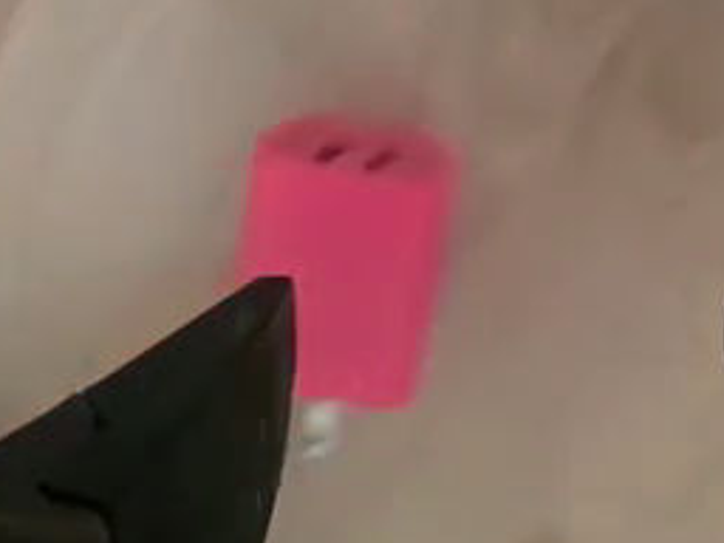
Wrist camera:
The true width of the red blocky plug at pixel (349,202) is 3.3 centimetres.
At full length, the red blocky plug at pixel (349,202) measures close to 4.8 centimetres.
